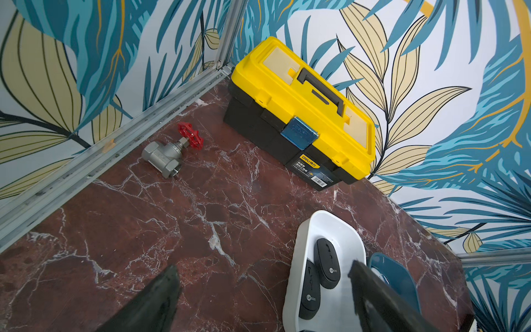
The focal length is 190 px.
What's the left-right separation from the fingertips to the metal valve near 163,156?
The side-to-side move that centers the gripper on the metal valve near 163,156 is 186 mm to the left.
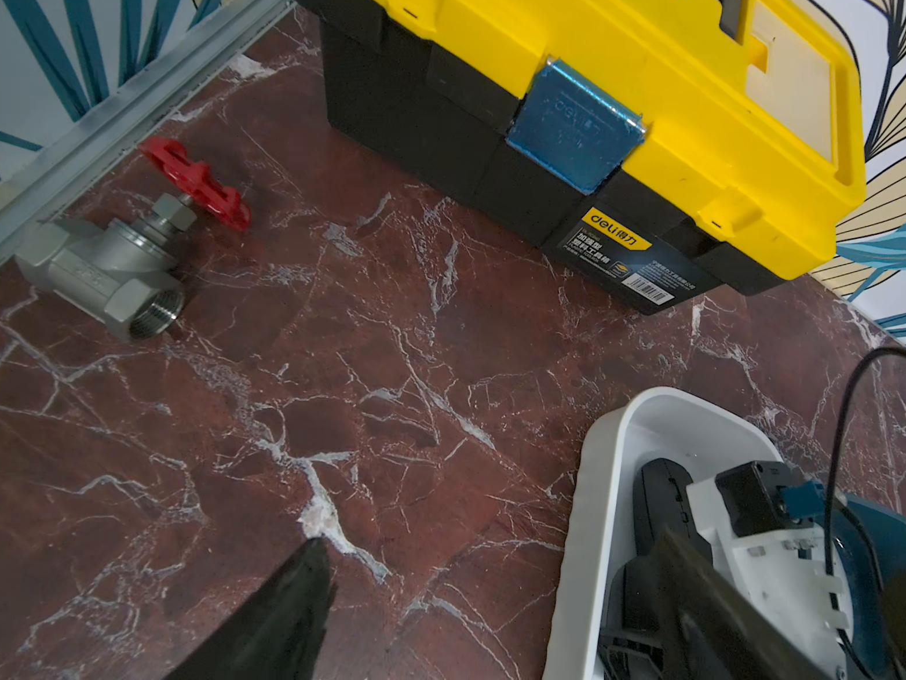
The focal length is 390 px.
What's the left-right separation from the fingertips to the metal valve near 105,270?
The side-to-side move that centers the gripper on the metal valve near 105,270 is 207 mm to the left.
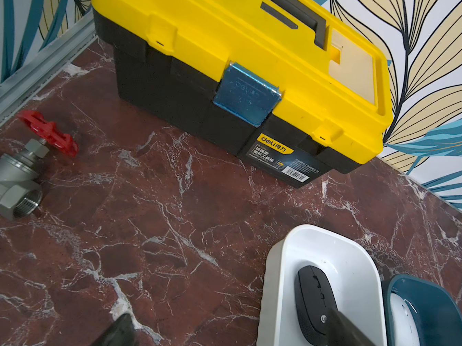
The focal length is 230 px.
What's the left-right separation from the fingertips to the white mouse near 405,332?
The side-to-side move that centers the gripper on the white mouse near 405,332 is 275 mm to the right.
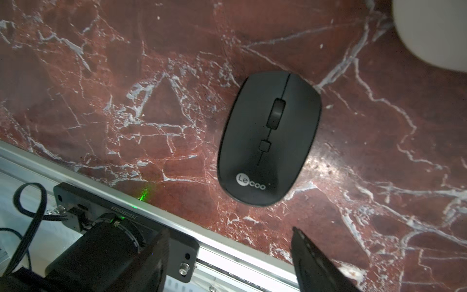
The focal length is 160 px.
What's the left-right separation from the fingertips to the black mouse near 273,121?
The side-to-side move that centers the gripper on the black mouse near 273,121 is 25 mm to the right.
